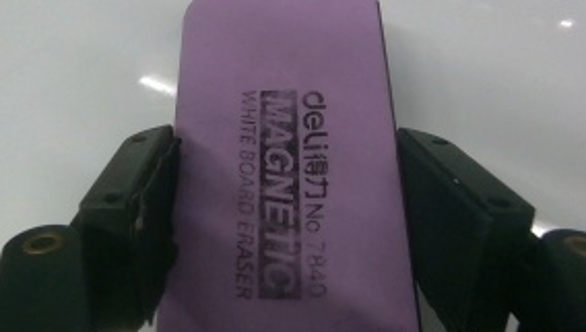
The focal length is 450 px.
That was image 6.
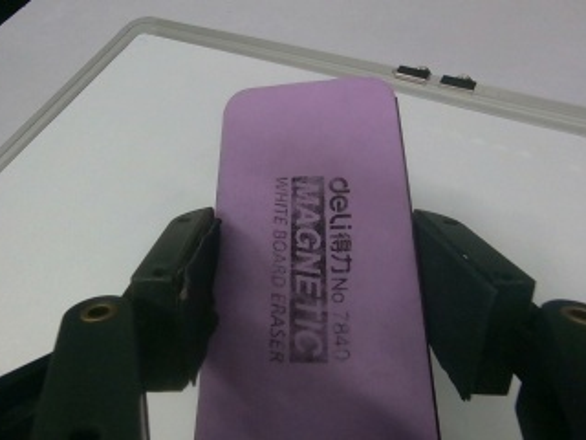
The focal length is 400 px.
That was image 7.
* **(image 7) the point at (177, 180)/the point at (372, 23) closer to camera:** point at (177, 180)
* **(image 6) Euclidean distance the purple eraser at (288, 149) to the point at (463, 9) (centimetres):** 8.8
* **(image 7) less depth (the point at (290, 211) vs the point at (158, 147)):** point at (290, 211)
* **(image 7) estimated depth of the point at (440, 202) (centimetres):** 19.1
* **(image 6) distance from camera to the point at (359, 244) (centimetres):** 8.4
